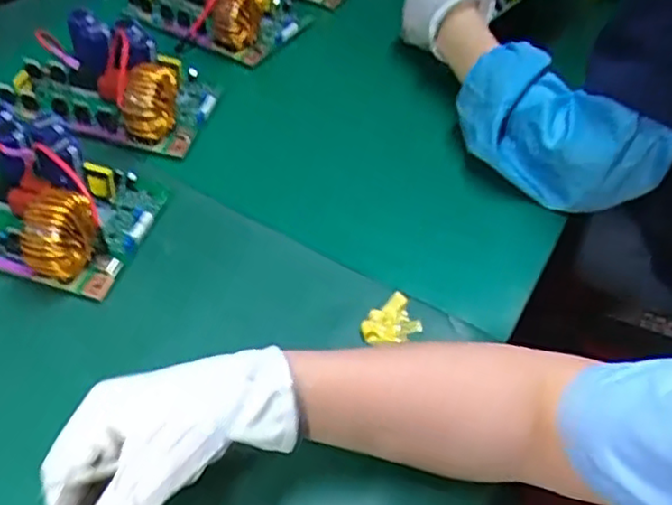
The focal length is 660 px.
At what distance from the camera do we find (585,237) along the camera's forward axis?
2.672 feet

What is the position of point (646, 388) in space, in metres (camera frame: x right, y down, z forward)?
(0.165, 0.072, 0.358)

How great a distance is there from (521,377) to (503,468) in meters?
0.060

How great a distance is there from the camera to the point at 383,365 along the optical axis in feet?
1.289

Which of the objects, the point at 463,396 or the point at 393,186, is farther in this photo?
the point at 393,186

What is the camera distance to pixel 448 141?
0.748m

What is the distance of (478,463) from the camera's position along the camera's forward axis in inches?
16.60

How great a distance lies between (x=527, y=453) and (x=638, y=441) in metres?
0.084

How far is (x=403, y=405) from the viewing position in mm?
398

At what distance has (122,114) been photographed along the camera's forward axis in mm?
611

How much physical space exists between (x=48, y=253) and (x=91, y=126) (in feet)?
0.636

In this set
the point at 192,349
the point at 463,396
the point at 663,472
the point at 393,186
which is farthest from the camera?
the point at 393,186

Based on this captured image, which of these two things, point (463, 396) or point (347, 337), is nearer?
point (463, 396)

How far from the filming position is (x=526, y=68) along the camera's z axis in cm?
65.1

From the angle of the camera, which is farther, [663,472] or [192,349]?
[192,349]

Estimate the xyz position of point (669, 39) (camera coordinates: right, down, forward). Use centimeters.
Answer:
(28.7, -18.3, 60.3)

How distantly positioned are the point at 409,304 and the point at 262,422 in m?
0.208

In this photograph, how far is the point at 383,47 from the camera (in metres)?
0.757

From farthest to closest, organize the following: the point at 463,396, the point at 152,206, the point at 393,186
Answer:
1. the point at 393,186
2. the point at 152,206
3. the point at 463,396

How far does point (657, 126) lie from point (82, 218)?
47.4 centimetres

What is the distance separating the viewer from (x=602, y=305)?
89.6 cm

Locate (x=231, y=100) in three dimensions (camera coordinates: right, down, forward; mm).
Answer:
(-129, -185, 822)

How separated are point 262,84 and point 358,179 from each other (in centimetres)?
16.9
